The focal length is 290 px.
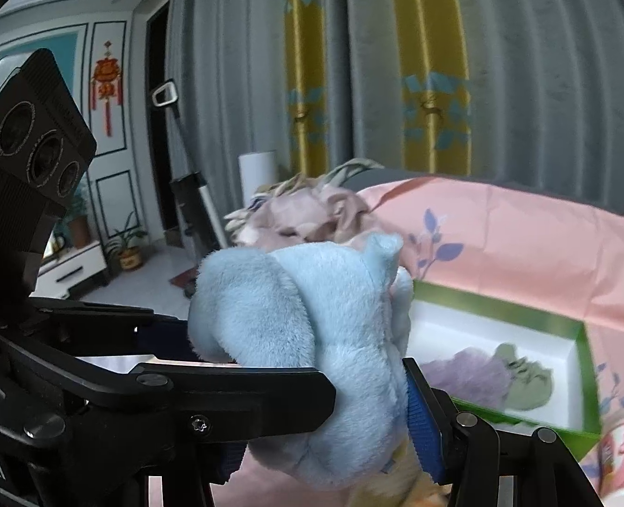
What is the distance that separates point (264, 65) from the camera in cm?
111.1

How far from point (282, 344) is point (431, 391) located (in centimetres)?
5.1

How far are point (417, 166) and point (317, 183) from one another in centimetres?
40.9

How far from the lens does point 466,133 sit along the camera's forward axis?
82.2 centimetres

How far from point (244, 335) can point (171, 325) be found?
52 millimetres

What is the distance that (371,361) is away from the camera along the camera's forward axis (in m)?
0.08

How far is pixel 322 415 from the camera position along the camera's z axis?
6.8 cm

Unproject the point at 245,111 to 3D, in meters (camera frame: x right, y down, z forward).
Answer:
(-0.317, -0.678, 1.231)

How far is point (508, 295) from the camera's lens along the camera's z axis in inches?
17.96

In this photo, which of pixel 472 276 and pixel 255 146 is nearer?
pixel 472 276

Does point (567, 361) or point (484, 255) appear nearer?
point (567, 361)

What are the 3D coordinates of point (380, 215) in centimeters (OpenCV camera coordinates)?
(14.2, -8.2, 59.2)

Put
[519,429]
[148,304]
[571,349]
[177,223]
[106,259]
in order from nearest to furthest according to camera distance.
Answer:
[519,429]
[571,349]
[148,304]
[106,259]
[177,223]

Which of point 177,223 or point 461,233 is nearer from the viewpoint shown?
point 461,233

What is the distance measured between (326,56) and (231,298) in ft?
3.58

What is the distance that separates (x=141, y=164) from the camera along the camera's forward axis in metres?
1.95

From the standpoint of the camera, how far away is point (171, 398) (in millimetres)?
46

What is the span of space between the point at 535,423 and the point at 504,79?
972 millimetres

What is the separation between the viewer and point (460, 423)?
0.06 metres

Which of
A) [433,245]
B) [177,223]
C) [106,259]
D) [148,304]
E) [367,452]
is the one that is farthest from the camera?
[177,223]

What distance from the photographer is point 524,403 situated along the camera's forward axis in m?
0.22

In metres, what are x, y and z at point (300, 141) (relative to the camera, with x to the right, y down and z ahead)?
(-0.051, -0.460, 1.118)

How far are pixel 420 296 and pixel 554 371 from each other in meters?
0.23
